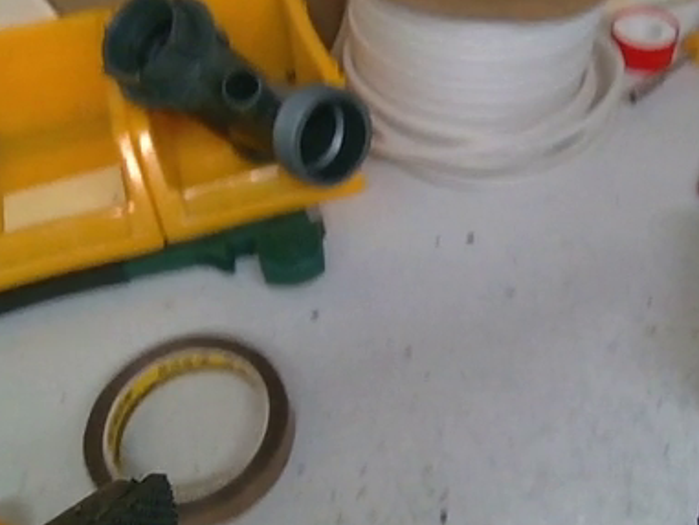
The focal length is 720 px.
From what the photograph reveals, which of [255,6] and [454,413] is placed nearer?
[454,413]

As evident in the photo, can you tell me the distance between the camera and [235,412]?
0.381 metres

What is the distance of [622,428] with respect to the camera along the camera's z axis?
345 mm

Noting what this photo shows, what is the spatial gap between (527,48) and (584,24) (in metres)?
0.040

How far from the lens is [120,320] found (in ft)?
1.409

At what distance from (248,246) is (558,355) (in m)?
0.191

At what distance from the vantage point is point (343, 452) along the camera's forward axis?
35.8cm

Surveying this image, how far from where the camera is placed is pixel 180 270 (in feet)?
1.464

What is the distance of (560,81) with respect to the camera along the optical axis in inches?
16.89

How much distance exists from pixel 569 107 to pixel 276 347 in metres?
0.237

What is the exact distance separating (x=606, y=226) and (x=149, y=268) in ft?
0.906

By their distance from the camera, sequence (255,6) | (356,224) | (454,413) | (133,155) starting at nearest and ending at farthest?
(454,413) → (133,155) → (356,224) → (255,6)

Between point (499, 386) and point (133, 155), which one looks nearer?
point (499, 386)

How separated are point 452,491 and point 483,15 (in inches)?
9.63

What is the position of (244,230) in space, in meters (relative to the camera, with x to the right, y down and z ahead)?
(-0.061, -0.019, 0.434)

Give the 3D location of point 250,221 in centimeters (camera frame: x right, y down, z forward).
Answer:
(-5.8, -2.4, 43.6)

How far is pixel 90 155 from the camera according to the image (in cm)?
51.7

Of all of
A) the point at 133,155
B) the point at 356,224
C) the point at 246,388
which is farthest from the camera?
the point at 356,224

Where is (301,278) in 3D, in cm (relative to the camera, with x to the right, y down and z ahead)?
(-2.7, 0.9, 42.1)

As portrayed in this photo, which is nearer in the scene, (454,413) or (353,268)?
(454,413)

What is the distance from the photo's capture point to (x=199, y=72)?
39.6 cm

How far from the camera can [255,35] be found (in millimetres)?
518

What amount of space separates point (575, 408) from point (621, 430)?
25 mm
